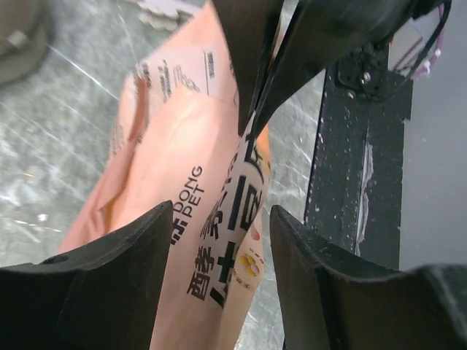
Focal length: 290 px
In the direction the gripper is pointing, how far off is the bag at (179,152)?
That'd be 1.8 inches.
Please check if the fingers are aligned to the bag at (179,152) within 0.7 inches. Return a boolean.
False
